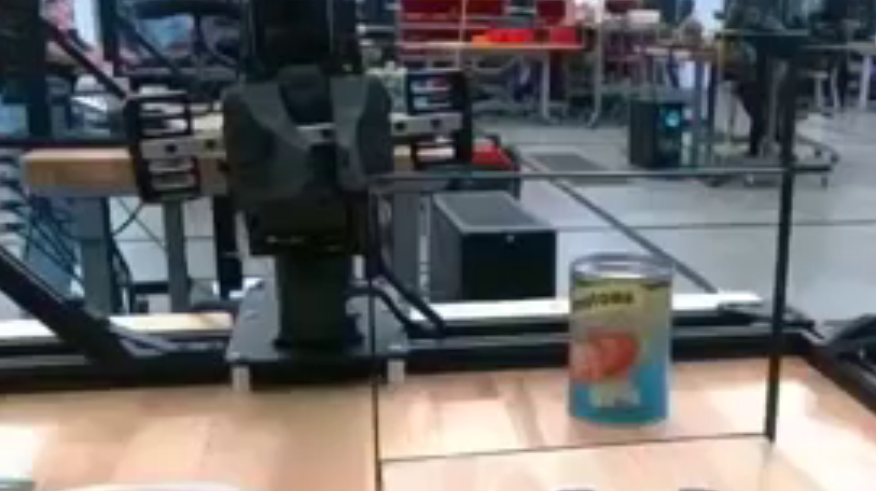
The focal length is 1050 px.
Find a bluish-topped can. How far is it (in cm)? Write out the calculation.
Location: (619, 282)
Endpoints: (620, 256), (620, 424)
Size in pixels = 424 - 256 = 168 px
Actual size ≈ 10.9 cm
Depth = focal length · actual size / size in pixels = 1050 · 10.9 / 168 = 68.1 cm
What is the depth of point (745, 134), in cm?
487.3
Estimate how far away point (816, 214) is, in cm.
497.2
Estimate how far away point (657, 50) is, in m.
4.731
